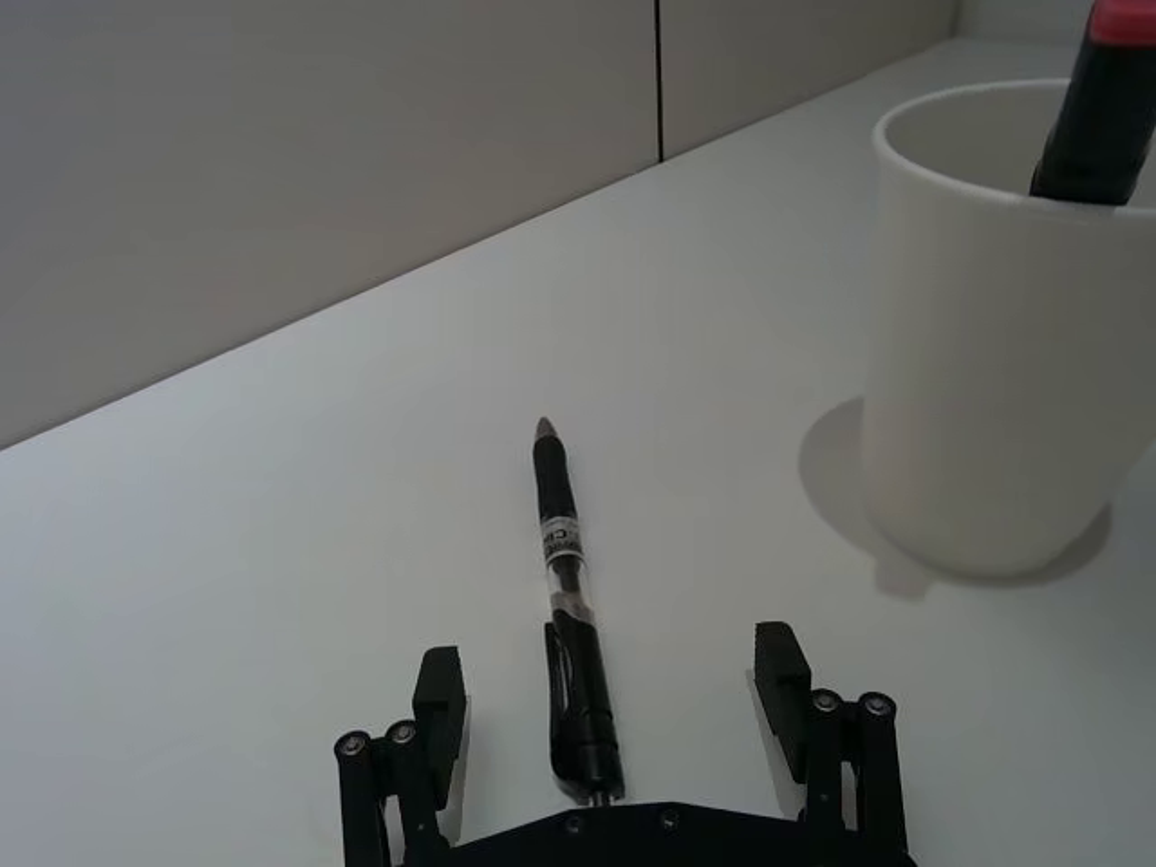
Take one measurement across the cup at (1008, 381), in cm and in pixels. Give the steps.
Real size ≈ 13.5 cm
Opposite edges: (1008, 83), (1008, 573)
Apparent size = 573 − 83 = 490 px
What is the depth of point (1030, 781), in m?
0.164
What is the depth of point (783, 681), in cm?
16.4
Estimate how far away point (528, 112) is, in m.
0.405
